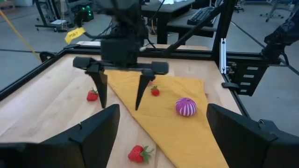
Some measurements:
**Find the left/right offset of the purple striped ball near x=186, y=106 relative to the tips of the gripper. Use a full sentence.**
The side-to-side move that centers the gripper on the purple striped ball near x=186, y=106 is 3.2 in right.

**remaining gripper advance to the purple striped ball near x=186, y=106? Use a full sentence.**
The forward offset of the purple striped ball near x=186, y=106 from the gripper's fingertips along the gripper's pointing direction is 10.0 in.

